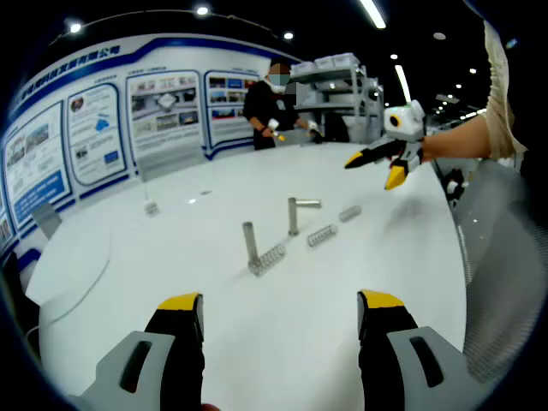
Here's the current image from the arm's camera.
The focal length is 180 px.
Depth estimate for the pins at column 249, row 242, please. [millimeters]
202 mm
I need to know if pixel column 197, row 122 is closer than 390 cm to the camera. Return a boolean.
true
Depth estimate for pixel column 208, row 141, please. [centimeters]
211.2 cm
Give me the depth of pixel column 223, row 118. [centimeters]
215.2 cm
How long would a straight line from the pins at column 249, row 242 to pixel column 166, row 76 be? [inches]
92.7 in
